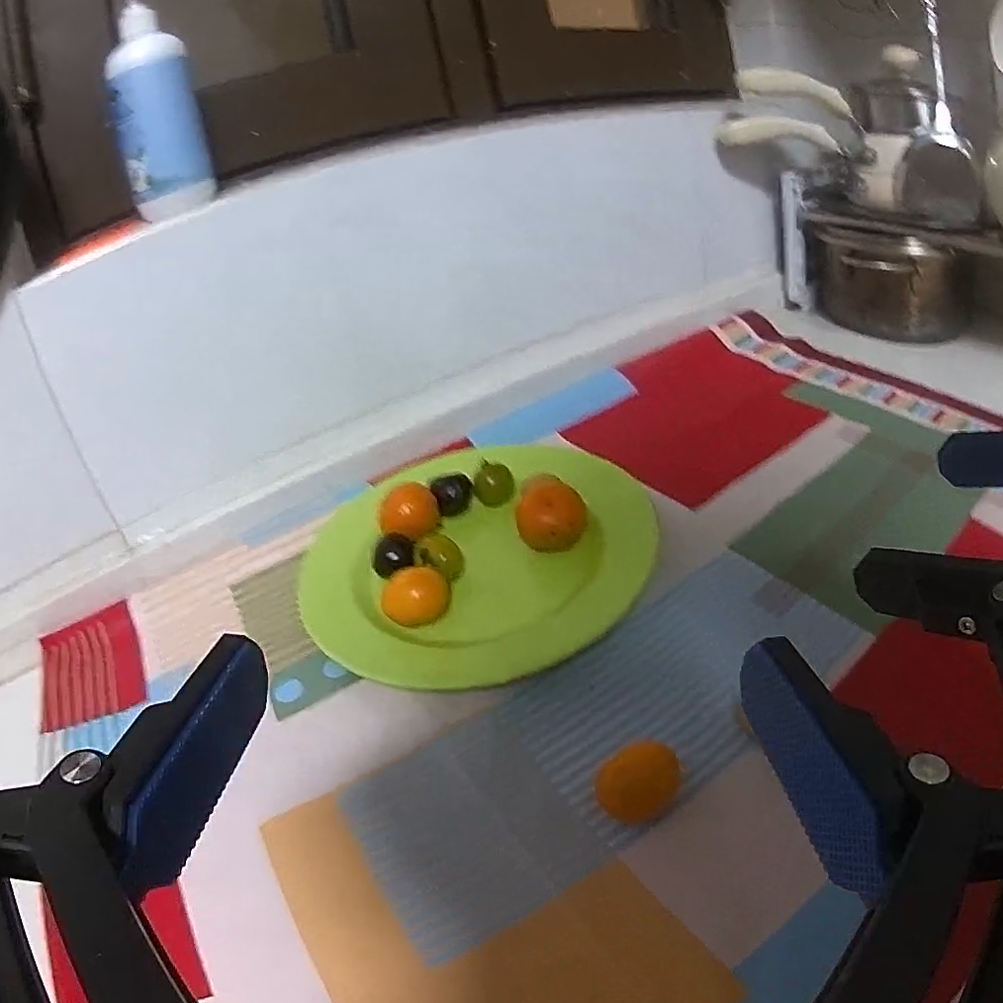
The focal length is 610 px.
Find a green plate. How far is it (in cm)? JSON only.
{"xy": [523, 610], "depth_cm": 32.5}
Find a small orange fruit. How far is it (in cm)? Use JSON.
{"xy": [413, 596], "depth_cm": 31.6}
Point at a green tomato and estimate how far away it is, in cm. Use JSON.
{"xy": [497, 485], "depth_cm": 40.7}
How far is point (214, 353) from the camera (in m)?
0.373
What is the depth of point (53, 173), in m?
0.310
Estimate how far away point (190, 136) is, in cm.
31.8
